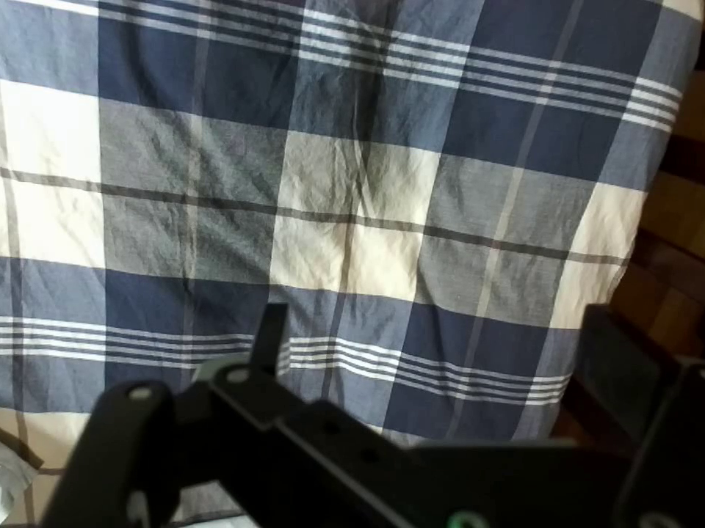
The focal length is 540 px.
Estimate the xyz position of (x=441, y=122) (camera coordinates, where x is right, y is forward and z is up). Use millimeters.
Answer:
(81, 495, 130)

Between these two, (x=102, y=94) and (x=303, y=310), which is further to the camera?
(x=303, y=310)

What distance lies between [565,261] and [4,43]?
543 mm

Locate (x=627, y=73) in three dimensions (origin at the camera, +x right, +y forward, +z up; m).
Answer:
(0.249, 0.502, 0.173)

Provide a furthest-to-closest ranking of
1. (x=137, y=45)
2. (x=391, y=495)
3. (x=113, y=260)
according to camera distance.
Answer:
(x=113, y=260) > (x=137, y=45) > (x=391, y=495)

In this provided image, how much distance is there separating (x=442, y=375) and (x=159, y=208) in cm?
34.9

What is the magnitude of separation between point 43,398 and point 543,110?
0.557 m

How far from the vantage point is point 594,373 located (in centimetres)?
15.4

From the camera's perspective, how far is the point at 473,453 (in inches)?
3.75

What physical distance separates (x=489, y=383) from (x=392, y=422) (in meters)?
0.118

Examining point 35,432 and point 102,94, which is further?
point 35,432

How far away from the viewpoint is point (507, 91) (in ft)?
1.613

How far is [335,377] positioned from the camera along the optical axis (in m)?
0.604

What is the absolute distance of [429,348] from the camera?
1.947ft

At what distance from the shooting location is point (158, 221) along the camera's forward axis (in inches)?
19.06

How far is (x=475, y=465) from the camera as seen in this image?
0.092 meters

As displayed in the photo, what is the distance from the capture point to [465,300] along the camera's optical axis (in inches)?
22.63

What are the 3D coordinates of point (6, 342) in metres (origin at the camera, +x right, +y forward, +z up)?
(-0.330, 0.499, -0.075)

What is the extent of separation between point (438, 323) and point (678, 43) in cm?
34.1

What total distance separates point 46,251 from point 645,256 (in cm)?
60.2

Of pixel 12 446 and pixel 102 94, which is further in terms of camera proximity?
pixel 12 446

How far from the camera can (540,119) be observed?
507mm

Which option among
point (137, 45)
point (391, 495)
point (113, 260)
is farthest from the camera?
point (113, 260)
